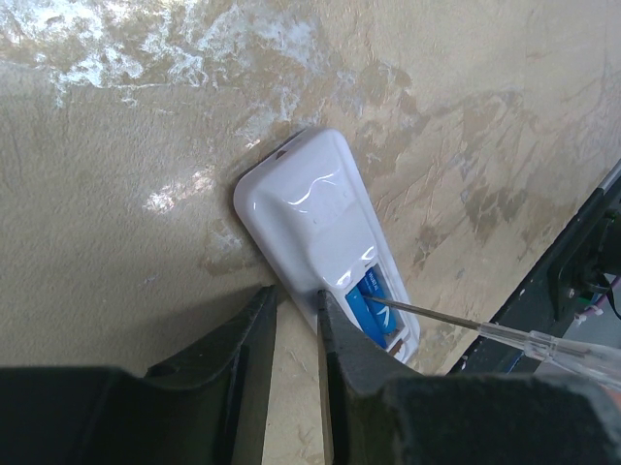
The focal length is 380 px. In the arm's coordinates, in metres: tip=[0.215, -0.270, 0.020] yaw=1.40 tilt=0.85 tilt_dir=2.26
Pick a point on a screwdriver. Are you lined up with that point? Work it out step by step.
Screwdriver: pixel (596, 362)
Going straight down, the gripper lands at: (295, 297)
Offset right in the image ≈ 0.046 m
Offset up in the image ≈ -0.002 m
Image right, in the arm's axes = (cos(yaw), sin(yaw)) = (cos(1.40), sin(1.40)) = (0.170, 0.985)
Image up, in the arm's axes = (-sin(yaw), cos(yaw)) = (-0.985, 0.170)
Move = offset right · image right + offset up · image up = 0.046 · (0.170, 0.985) + (-0.002) · (-0.985, 0.170) = (0.010, 0.045) m
Target = tip + move = (0.215, -0.270) + (0.010, 0.045) = (0.225, -0.225) m
Length of the move = √(0.010² + 0.045²) = 0.046 m
Lined up (within 0.02 m)? 0.046 ≥ 0.02, so no
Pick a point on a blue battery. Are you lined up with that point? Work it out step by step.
Blue battery: pixel (370, 286)
Going straight down, the gripper lands at: (295, 297)
Offset right in the image ≈ 0.034 m
Offset up in the image ≈ 0.000 m
Image right, in the arm's axes = (cos(yaw), sin(yaw)) = (cos(1.40), sin(1.40)) = (0.170, 0.985)
Image up, in the arm's axes = (-sin(yaw), cos(yaw)) = (-0.985, 0.170)
Move = offset right · image right + offset up · image up = 0.034 · (0.170, 0.985) + 0.000 · (-0.985, 0.170) = (0.006, 0.033) m
Target = tip + move = (0.215, -0.270) + (0.006, 0.033) = (0.221, -0.237) m
Length of the move = √(0.006² + 0.033²) = 0.034 m
Lined up (within 0.02 m)? 0.034 ≥ 0.02, so no
